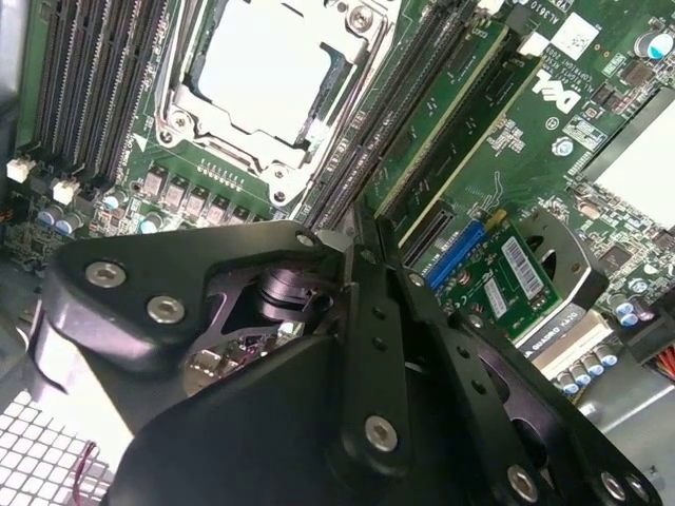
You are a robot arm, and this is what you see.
Find the depth of the point at 452,49. about 15.6 cm
what is distance of the point at 283,59 to the camera about 15.7 cm
From the camera, how far is the point at 225,39? about 15.5 cm
How far apart are the point at 590,78 and the point at 485,328 in real space, point to point? about 11.2 cm
I need to know which is nearer the camera, the point at 485,328 or the point at 584,452. the point at 584,452
I'd like the distance from the camera to the point at 377,320. about 9.2 cm
